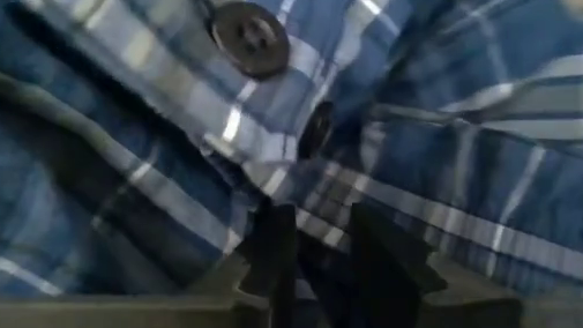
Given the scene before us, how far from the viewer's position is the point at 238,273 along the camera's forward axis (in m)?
0.07

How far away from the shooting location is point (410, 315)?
0.221 ft

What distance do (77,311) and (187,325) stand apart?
0.01 metres

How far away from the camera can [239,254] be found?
0.239 ft

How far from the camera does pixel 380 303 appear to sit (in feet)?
0.27

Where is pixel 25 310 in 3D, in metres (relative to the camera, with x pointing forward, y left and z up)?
(0.034, 0.025, -0.014)

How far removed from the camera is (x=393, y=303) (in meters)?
0.07

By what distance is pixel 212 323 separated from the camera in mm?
35

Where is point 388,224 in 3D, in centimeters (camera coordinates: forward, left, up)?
(8.9, -2.3, -1.4)

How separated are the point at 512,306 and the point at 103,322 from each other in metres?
0.04

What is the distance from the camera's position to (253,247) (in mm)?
76

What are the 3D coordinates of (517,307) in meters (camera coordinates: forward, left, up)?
(0.042, -0.025, -0.016)

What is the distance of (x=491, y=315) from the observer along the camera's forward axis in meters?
0.04

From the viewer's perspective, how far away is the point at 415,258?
2.83 inches
